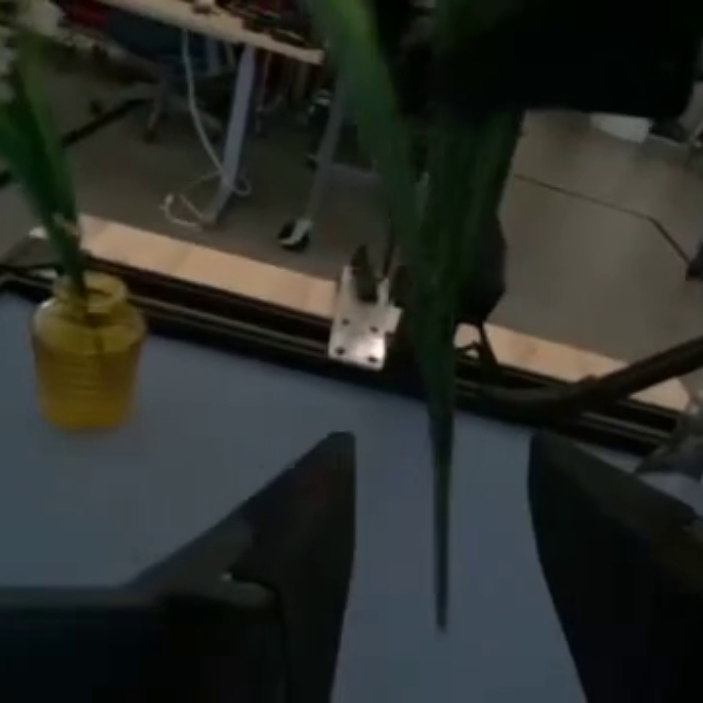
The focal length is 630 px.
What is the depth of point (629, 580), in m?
0.07
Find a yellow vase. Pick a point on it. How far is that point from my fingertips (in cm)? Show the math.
Where the fingertips would meet: pixel (451, 467), depth ≈ 11.0 cm
Yellow vase: pixel (84, 352), depth ≈ 41.2 cm
Forward = object depth − fingertip depth = 41.2 − 11.0 = 30.2 cm
Right of the fingertips ≈ -21.2 cm
Down from the fingertips ≈ -2.2 cm
Distance = √(forward² + right² + down²) = √(30.2² + (-21.2)² + (-2.2)²) = 37.0 cm
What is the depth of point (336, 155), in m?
2.92
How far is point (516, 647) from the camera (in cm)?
40.1
